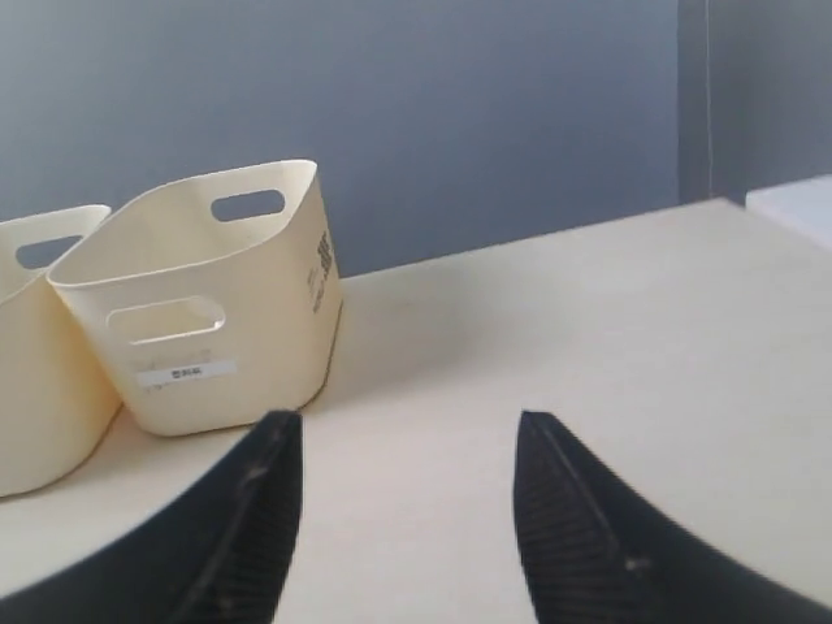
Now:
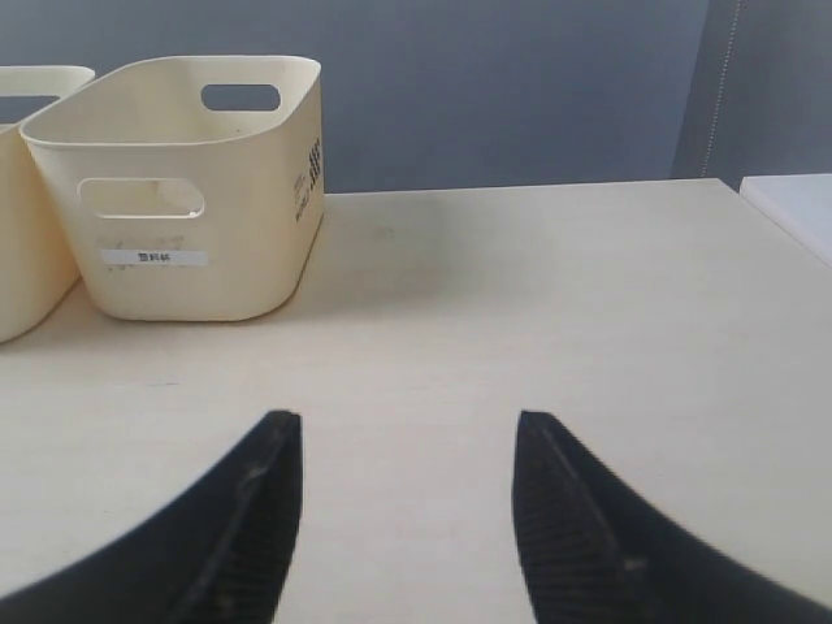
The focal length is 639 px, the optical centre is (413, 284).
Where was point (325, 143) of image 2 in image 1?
[333, 231]
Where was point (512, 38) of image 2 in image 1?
[495, 100]
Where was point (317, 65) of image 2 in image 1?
[313, 164]
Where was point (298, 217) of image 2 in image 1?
[316, 310]
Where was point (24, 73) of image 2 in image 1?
[47, 221]
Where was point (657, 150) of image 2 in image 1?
[658, 177]
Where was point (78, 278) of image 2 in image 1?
[120, 405]
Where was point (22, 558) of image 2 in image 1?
out of view
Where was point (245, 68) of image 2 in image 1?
[247, 178]
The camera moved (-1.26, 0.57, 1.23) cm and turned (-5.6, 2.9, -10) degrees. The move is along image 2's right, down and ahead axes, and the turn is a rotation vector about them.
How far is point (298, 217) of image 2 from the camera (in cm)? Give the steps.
In image 1: (316, 310)
Lens distortion: small
With the camera's turn undone = (316, 310) rotated by (5.6, -2.9, 10) degrees = (285, 227)
Parallax in x = 285 - 298 = -13 px
Pixels from centre = 285 - 413 = -128 px
Depth = (focal length * move right - pixels from centre * move ahead) / parallax = (639 * (-1.26) - (-128) * 1.23) / (-13) = (-805.14 - (-157.44)) / (-13) = -647.7 / (-13) = 49.8 cm
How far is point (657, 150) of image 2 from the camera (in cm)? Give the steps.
In image 1: (658, 177)
Lens distortion: small
With the camera's turn undone = (658, 177) rotated by (5.6, -2.9, 10) degrees = (646, 156)
Parallax in x = 646 - 657 = -11 px
Pixels from centre = 646 - 413 = 233 px
Depth = (focal length * move right - pixels from centre * move ahead) / parallax = (639 * (-1.26) - 233 * 1.23) / (-11) = (-805.14 - 286.59) / (-11) = -1091.73 / (-11) = 99.2 cm
